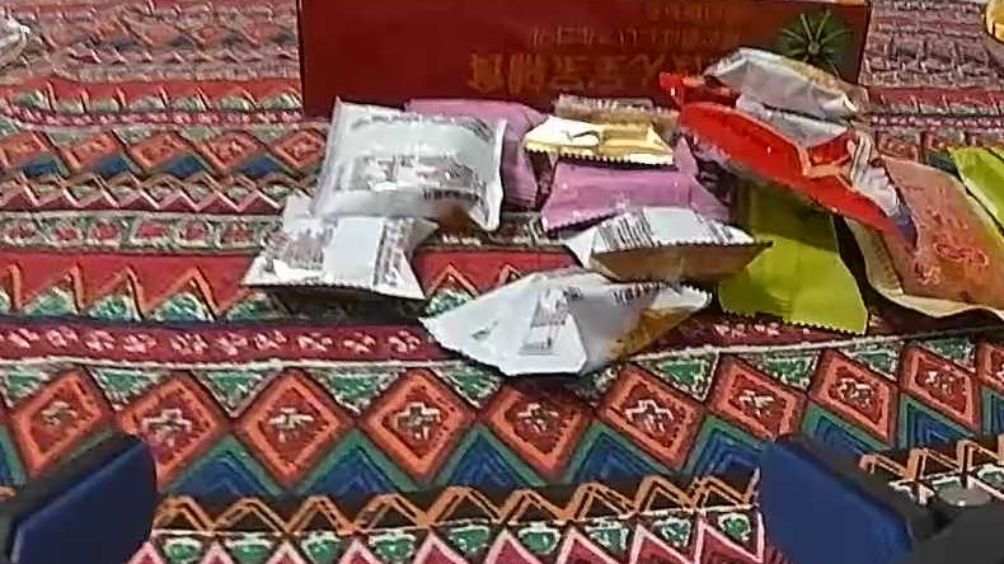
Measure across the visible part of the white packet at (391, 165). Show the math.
Real span ≈ 7.3 cm
Endpoints: (323, 160), (499, 173)
Apparent span = √((499 − 323)² + (173 − 160)²) = 176 px
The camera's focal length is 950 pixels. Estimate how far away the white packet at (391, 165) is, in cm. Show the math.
Depth = focal length × real span / apparent span = 950 × 7.3 / 176 = 39.4 cm
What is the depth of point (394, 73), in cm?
49.0
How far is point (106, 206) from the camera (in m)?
0.391
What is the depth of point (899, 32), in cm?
75.4
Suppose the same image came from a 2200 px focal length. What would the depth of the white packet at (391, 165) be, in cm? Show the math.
Depth = focal length × real span / apparent span = 2200 × 7.3 / 176 = 91.2 cm
